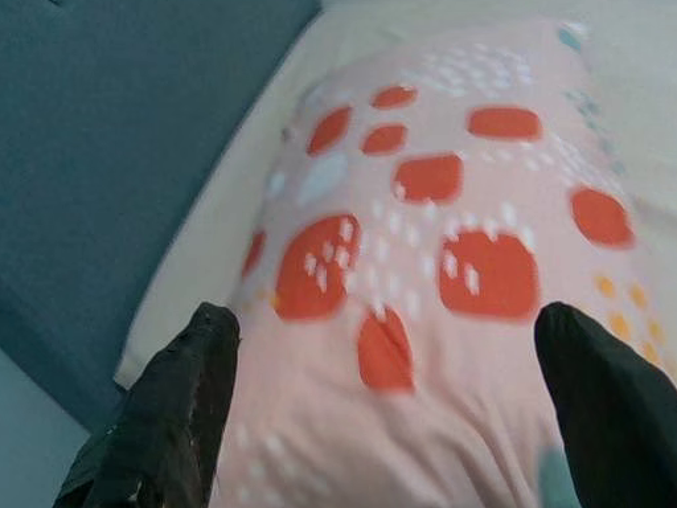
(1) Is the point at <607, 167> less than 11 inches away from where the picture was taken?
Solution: no
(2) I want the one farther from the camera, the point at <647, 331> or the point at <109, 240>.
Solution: The point at <109, 240> is the more distant one.
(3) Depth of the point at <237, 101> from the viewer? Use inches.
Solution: Roughly 31.7 inches from the viewpoint.
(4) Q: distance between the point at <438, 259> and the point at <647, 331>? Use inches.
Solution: roughly 5.3 inches
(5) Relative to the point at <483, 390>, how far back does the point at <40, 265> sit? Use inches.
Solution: The gap is 7.1 inches.
